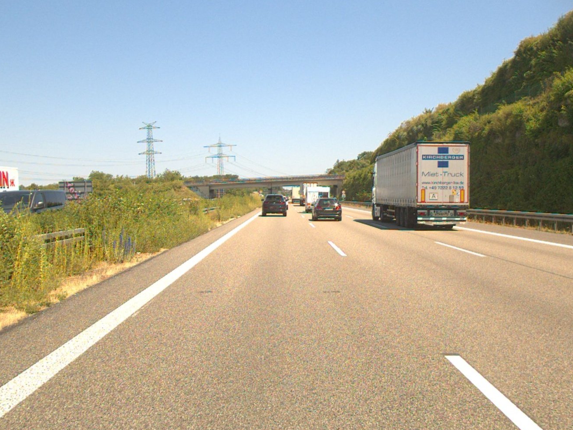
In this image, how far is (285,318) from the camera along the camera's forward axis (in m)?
8.95

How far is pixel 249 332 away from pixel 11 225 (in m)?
6.15

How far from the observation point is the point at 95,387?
5.70 m

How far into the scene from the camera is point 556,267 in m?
15.7

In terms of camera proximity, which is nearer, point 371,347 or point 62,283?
point 371,347

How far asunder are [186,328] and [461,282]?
6.39 m

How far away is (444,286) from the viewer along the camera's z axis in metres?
12.3

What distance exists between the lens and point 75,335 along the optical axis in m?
7.85

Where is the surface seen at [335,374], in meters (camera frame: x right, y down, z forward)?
(0.43, 1.33, 6.21)

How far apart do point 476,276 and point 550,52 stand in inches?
1922

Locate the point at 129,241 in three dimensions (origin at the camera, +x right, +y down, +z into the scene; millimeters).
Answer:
(-3933, 627, 17681)

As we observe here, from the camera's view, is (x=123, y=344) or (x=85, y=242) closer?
(x=123, y=344)

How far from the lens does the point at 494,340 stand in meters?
7.65

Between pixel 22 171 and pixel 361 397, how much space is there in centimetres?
4367

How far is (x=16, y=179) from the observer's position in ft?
145

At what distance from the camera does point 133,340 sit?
7.64m

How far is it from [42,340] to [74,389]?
2213 millimetres

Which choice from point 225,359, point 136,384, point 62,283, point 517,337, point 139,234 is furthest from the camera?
point 139,234

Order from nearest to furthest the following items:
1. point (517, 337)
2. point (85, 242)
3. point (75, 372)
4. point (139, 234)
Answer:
point (75, 372) → point (517, 337) → point (85, 242) → point (139, 234)

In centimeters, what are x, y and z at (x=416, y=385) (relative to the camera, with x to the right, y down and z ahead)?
(108, 134, 583)

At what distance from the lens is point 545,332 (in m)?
8.05

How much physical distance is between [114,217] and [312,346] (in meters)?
11.6

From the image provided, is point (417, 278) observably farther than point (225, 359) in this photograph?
Yes
